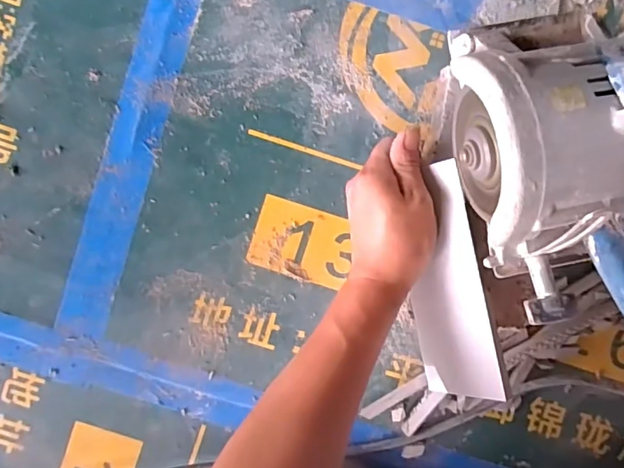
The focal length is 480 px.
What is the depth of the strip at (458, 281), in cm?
37.0
